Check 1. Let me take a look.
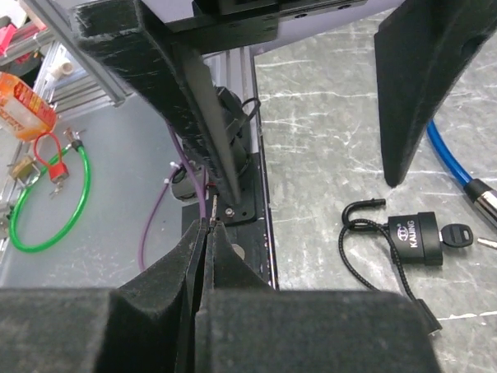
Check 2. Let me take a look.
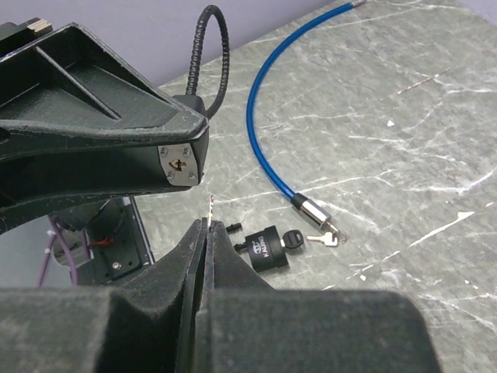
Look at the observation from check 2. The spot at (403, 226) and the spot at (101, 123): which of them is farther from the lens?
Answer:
The farther one is the spot at (403, 226).
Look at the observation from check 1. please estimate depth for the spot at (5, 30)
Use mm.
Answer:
The spot at (5, 30) sits about 1143 mm away.
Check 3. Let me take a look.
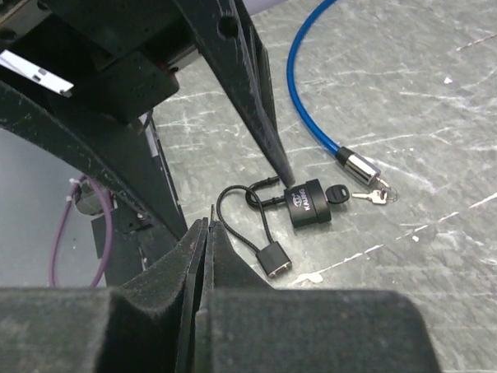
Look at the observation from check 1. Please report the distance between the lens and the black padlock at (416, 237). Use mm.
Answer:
Estimated at 391 mm.
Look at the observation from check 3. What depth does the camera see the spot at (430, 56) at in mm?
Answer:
Its depth is about 571 mm.
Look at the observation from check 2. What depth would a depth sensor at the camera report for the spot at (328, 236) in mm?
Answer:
That's 517 mm.
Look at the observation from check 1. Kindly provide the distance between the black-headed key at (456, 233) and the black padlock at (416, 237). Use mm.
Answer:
Roughly 40 mm.
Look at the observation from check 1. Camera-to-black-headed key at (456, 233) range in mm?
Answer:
389 mm from the camera.
